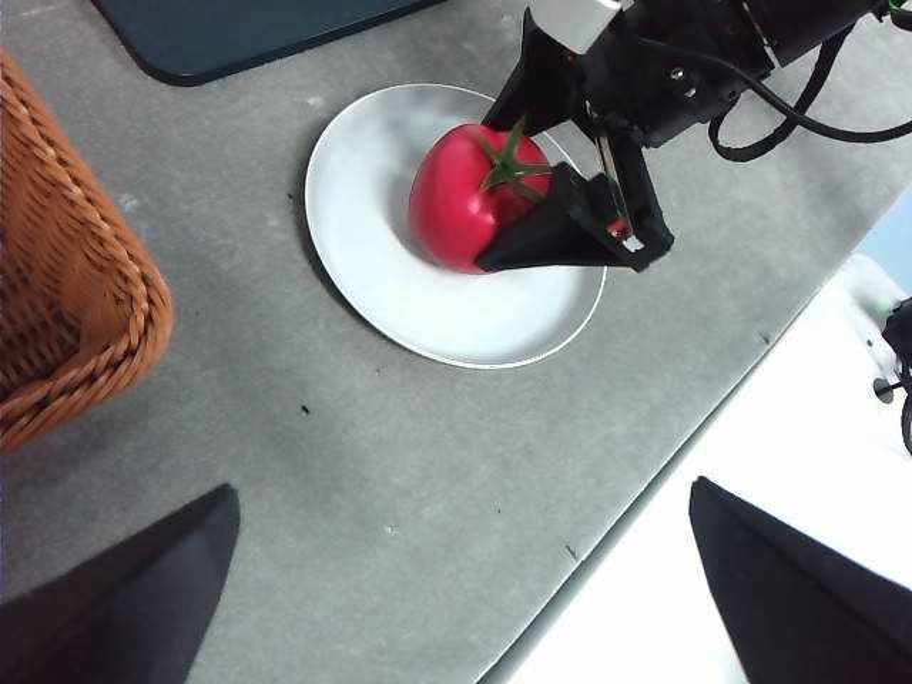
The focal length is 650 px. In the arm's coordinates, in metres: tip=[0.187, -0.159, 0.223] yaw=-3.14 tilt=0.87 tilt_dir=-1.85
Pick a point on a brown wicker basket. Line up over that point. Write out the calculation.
Brown wicker basket: at (57, 285)
Where the gripper would land: (333, 600)
Gap right in the picture ~ -0.134 m
Gap up in the picture ~ 0.121 m
Picture right, in the arm's axes = (cos(yaw), sin(yaw)) = (cos(-3.14), sin(-3.14)) = (-1.000, -0.002)
Picture up, in the arm's axes = (-sin(yaw), cos(yaw)) = (0.002, -1.000)
Move = gap right * picture right + gap up * picture up = -0.134 * (-1.000, -0.002) + 0.121 * (0.002, -1.000) = (0.134, -0.121) m
Goal = tip + move = (0.187, -0.159) + (0.134, -0.121) = (0.321, -0.280) m
Length of the move = sqrt(0.134**2 + (-0.121)**2) = 0.181 m
Lined up before moving (within 0.02 m)? 0.181 >= 0.02, so no
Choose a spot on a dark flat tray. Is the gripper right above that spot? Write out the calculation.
Dark flat tray: at (244, 29)
Where the gripper would land: (333, 600)
Gap right in the picture ~ -0.083 m
Gap up in the picture ~ 0.310 m
Picture right, in the arm's axes = (cos(yaw), sin(yaw)) = (cos(-3.14), sin(-3.14)) = (-1.000, -0.002)
Picture up, in the arm's axes = (-sin(yaw), cos(yaw)) = (0.002, -1.000)
Move = gap right * picture right + gap up * picture up = -0.083 * (-1.000, -0.002) + 0.310 * (0.002, -1.000) = (0.084, -0.310) m
Goal = tip + move = (0.187, -0.159) + (0.084, -0.310) = (0.271, -0.469) m
Length of the move = sqrt(0.084**2 + (-0.310)**2) = 0.321 m
Lined up (within 0.02 m)? 0.321 >= 0.02, so no
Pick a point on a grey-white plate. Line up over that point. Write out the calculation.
Grey-white plate: at (358, 230)
Where the gripper would land: (333, 600)
Gap right in the picture ~ -0.006 m (as if seen from straight overhead; perspective puts the point's pixel right of the landing spot)
Gap up in the picture ~ 0.193 m
Picture right, in the arm's axes = (cos(yaw), sin(yaw)) = (cos(-3.14), sin(-3.14)) = (-1.000, -0.002)
Picture up, in the arm's axes = (-sin(yaw), cos(yaw)) = (0.002, -1.000)
Move = gap right * picture right + gap up * picture up = -0.006 * (-1.000, -0.002) + 0.193 * (0.002, -1.000) = (0.006, -0.193) m
Goal = tip + move = (0.187, -0.159) + (0.006, -0.193) = (0.193, -0.352) m
Length of the move = sqrt(0.006**2 + (-0.193)**2) = 0.193 m
Lined up before moving (within 0.02 m)? 0.193 >= 0.02, so no
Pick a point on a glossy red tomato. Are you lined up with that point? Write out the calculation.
Glossy red tomato: at (453, 200)
Where the gripper would land: (333, 600)
Gap right in the picture ~ 0.036 m
Gap up in the picture ~ 0.187 m
Picture right, in the arm's axes = (cos(yaw), sin(yaw)) = (cos(-3.14), sin(-3.14)) = (-1.000, -0.002)
Picture up, in the arm's axes = (-sin(yaw), cos(yaw)) = (0.002, -1.000)
Move = gap right * picture right + gap up * picture up = 0.036 * (-1.000, -0.002) + 0.187 * (0.002, -1.000) = (-0.036, -0.187) m
Goal = tip + move = (0.187, -0.159) + (-0.036, -0.187) = (0.151, -0.346) m
Length of the move = sqrt((-0.036)**2 + (-0.187)**2) = 0.190 m
Lined up (within 0.02 m)? 0.190 >= 0.02, so no
